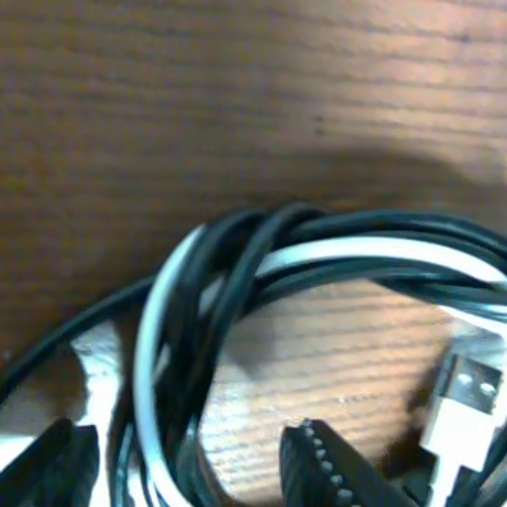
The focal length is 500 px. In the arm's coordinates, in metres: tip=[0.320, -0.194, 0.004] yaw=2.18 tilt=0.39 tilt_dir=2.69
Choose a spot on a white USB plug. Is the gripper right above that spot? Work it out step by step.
White USB plug: at (463, 403)
Where the gripper would land: (187, 448)
Offset right in the image ≈ 0.073 m
Offset up in the image ≈ -0.004 m
Image right, in the arm's axes = (cos(yaw), sin(yaw)) = (cos(2.18), sin(2.18)) = (-0.572, 0.820)
Image up, in the arm's axes = (-sin(yaw), cos(yaw)) = (-0.820, -0.572)
Move = offset right × image right + offset up × image up = 0.073 × (-0.572, 0.820) + (-0.004) × (-0.820, -0.572) = (-0.038, 0.062) m
Goal = tip + move = (0.320, -0.194) + (-0.038, 0.062) = (0.282, -0.132) m
Length of the move = √((-0.038)² + 0.062²) = 0.073 m
Lined up (within 0.02 m)? 0.073 ≥ 0.02, so no
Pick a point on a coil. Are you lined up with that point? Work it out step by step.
Coil: at (355, 260)
Where the gripper would land: (187, 448)
Offset right in the image ≈ 0.034 m
Offset up in the image ≈ 0.035 m
Image right, in the arm's axes = (cos(yaw), sin(yaw)) = (cos(2.18), sin(2.18)) = (-0.572, 0.820)
Image up, in the arm's axes = (-sin(yaw), cos(yaw)) = (-0.820, -0.572)
Move = offset right × image right + offset up × image up = 0.034 × (-0.572, 0.820) + 0.035 × (-0.820, -0.572) = (-0.048, 0.008) m
Goal = tip + move = (0.320, -0.194) + (-0.048, 0.008) = (0.272, -0.186) m
Length of the move = √((-0.048)² + 0.008²) = 0.049 m
Lined up (within 0.02 m)? 0.049 ≥ 0.02, so no
